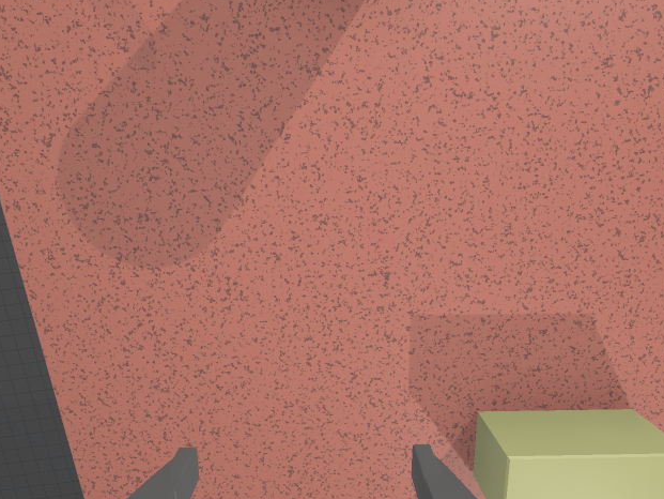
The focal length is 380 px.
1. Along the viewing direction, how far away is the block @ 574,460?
206 mm
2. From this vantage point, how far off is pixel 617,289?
234 mm
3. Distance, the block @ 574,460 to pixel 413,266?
138 mm
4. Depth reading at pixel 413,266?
230 mm
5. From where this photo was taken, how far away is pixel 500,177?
221 mm
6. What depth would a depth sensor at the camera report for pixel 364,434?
249 mm
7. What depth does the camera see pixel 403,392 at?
244 mm
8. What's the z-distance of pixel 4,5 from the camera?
202 mm
